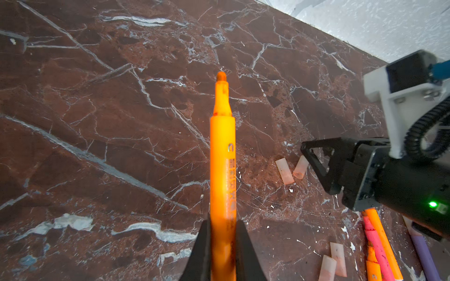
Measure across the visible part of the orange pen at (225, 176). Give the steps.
Actual size ≈ 1.3 cm
Edges: (210, 176), (235, 176)
Apparent size = 235 - 210 = 25 px
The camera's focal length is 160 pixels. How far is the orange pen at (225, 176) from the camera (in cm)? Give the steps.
Depth = focal length × actual size / apparent size = 160 × 1.3 / 25 = 8.3 cm
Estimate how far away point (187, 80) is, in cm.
24.9
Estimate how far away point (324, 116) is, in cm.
32.5
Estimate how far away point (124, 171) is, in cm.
18.2
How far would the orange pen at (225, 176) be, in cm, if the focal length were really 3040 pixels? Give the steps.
Depth = focal length × actual size / apparent size = 3040 × 1.3 / 25 = 158.1 cm
